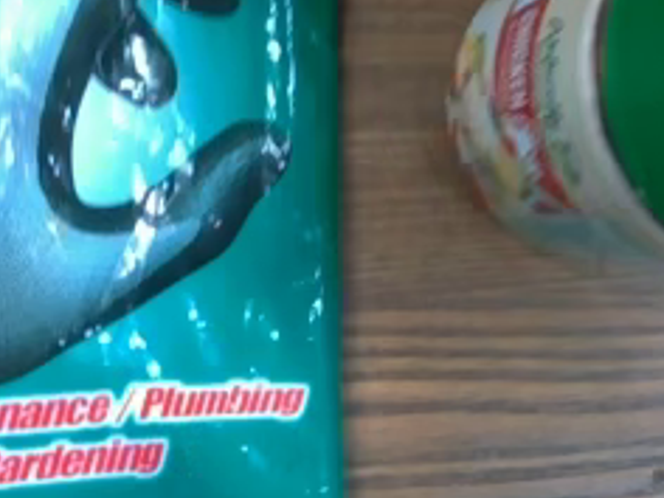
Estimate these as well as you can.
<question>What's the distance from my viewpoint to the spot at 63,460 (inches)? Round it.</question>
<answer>Roughly 7 in.</answer>
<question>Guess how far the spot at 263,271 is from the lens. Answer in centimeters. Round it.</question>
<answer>Roughly 18 cm.</answer>
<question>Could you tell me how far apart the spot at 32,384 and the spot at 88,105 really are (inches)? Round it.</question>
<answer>Roughly 2 in.</answer>
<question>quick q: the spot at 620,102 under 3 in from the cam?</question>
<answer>No.</answer>
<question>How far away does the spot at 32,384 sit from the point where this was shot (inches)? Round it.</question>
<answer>Roughly 7 in.</answer>
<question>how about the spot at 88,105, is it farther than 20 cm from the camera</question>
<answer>No.</answer>
